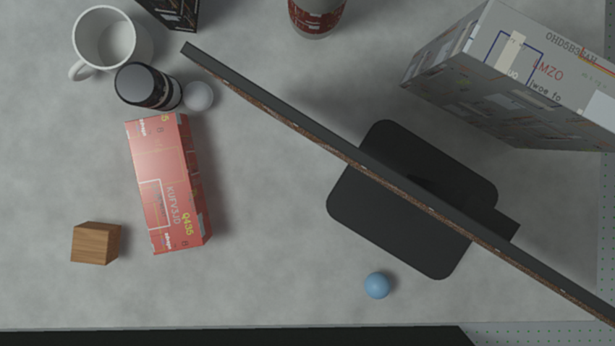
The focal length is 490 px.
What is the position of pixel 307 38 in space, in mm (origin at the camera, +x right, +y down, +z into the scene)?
(0, -196, 716)

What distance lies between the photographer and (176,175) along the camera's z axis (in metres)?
0.66

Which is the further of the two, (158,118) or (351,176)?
(351,176)

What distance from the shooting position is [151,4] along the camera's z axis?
57.4 centimetres

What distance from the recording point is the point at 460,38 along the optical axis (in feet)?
1.56

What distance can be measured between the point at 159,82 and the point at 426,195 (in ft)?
1.34

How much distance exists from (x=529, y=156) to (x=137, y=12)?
0.62 m

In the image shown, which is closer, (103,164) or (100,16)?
(100,16)

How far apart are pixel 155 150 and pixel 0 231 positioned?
289mm

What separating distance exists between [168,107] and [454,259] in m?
0.47

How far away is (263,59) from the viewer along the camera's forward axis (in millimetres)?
724

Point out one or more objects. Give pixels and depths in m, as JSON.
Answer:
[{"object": "cube", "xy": [95, 242], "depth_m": 0.689}, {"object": "ball", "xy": [378, 285], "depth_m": 0.711}, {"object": "can", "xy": [147, 87], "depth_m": 0.592}, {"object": "monitor", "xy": [401, 216], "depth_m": 0.734}]

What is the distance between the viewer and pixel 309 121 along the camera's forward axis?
0.30 m

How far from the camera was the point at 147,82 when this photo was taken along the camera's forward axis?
1.940 ft

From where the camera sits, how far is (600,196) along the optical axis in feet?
4.72

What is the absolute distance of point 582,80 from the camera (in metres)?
0.45

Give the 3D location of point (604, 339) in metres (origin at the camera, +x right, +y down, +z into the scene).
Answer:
(0.881, 0.493, 1.469)

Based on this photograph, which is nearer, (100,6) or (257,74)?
(100,6)
